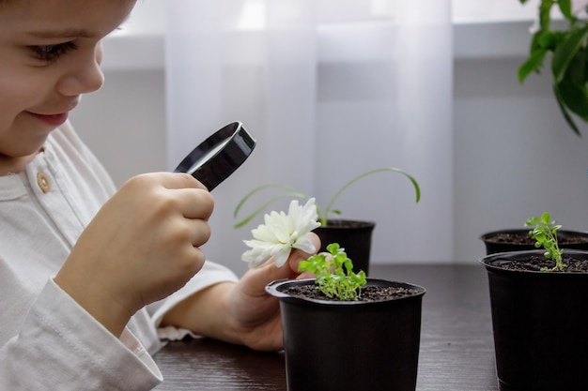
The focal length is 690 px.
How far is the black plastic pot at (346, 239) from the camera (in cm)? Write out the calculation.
Opposite edges: (313, 231), (373, 231)
Physical span ≈ 5.9 cm
Span in pixels = 373 − 313 = 60 px
Depth = focal length × physical span / span in pixels = 690 × 5.9 / 60 = 67.9 cm
